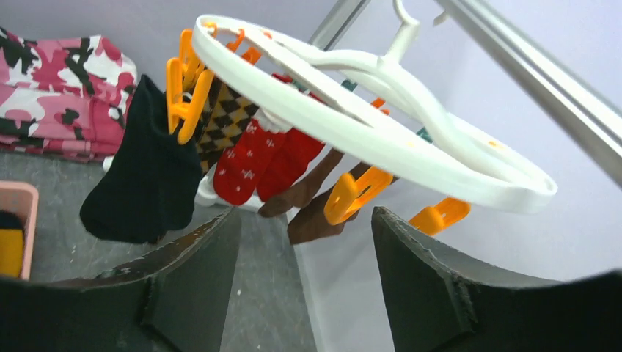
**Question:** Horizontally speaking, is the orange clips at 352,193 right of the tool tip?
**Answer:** Yes

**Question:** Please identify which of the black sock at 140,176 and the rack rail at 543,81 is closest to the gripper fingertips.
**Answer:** rack rail

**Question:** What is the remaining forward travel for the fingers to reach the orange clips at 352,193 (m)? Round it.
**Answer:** 0.02

